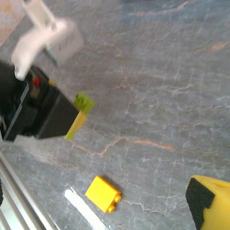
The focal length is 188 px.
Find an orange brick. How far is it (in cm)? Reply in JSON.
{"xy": [103, 193], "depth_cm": 25.3}
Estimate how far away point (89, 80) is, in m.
0.362
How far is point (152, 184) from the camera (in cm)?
24.5
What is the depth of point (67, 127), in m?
0.219
